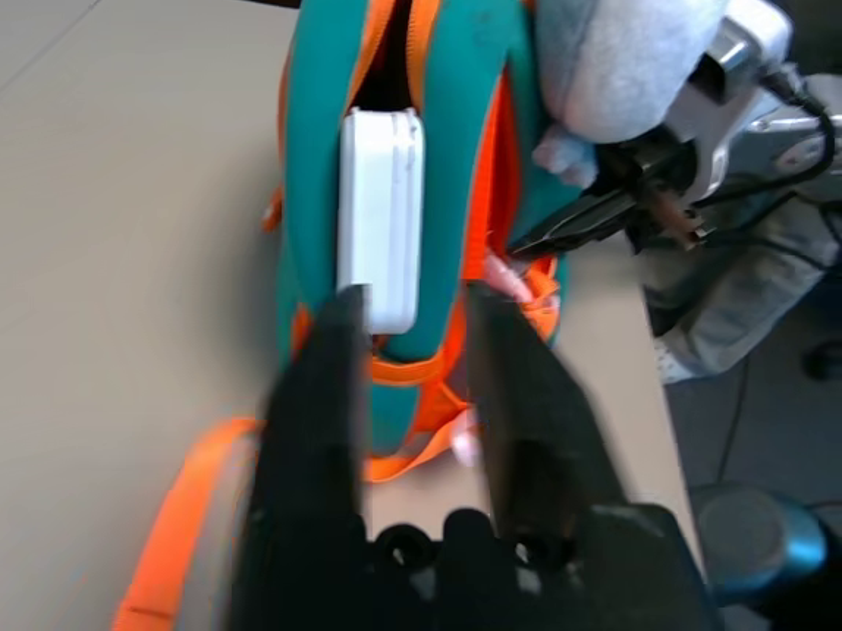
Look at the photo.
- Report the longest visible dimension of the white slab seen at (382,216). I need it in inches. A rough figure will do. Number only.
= 3
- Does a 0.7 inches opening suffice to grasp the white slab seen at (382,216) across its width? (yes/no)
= no
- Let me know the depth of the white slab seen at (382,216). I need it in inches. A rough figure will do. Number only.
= 9
